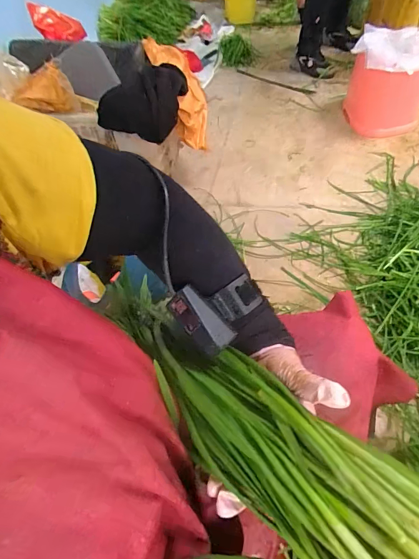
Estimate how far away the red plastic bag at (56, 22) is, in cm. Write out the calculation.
Edges: (26, 7), (87, 35)
Real span ≈ 25.0 cm
Span in pixels = √((87 − 26)² + (35 − 7)²) = 67 px
Focal length ≈ 350 px
Depth = focal length × real span / span in pixels = 350 × 25.0 / 67 = 130.6 cm
